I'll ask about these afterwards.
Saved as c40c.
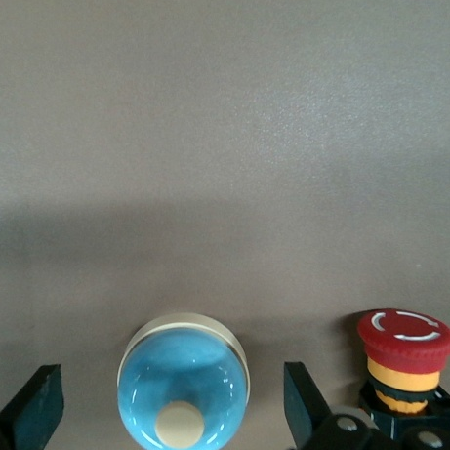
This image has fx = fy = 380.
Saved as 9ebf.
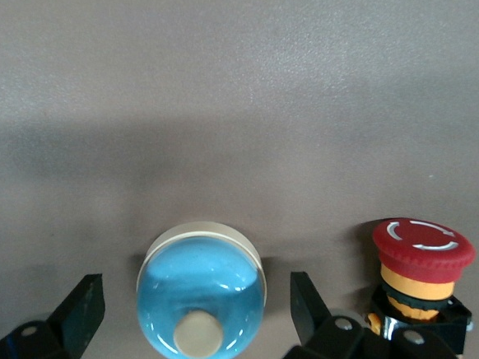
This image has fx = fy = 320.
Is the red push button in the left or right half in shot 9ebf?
right
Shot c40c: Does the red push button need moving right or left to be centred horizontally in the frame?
left
